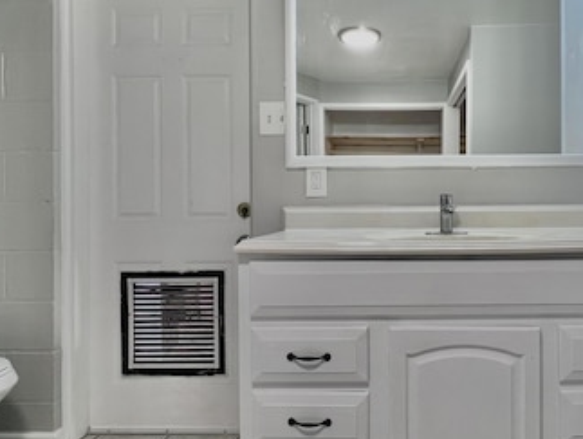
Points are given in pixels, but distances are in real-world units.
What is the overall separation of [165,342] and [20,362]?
52 centimetres

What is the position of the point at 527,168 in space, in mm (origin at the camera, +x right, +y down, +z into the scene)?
(826, -176, 2110)

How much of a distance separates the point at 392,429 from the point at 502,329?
0.37 meters

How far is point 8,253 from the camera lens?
8.49ft

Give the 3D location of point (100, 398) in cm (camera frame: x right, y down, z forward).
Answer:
(-77, 73, 276)

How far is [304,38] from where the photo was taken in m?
2.23

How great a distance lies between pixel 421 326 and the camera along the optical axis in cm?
157

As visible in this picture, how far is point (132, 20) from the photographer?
2.65 m

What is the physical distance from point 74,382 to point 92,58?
130cm

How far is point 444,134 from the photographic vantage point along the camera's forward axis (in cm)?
215

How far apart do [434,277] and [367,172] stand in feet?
2.37

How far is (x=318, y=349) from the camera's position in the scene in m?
1.60

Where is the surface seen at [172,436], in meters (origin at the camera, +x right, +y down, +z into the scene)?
(-0.47, 0.87, 2.67)

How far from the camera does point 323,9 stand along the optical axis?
2.22 meters

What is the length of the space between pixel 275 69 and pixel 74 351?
1.39m

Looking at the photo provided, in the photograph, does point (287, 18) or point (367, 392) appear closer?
point (367, 392)

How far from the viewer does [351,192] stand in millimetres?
2219

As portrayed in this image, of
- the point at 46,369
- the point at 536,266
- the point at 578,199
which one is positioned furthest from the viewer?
the point at 46,369

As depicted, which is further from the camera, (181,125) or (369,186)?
(181,125)

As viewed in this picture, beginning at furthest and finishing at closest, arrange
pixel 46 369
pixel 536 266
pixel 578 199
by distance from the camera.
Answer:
pixel 46 369 > pixel 578 199 > pixel 536 266

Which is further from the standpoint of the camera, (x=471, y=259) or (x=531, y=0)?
(x=531, y=0)

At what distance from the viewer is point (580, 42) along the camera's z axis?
80.9 inches

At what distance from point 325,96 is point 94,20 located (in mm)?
1074
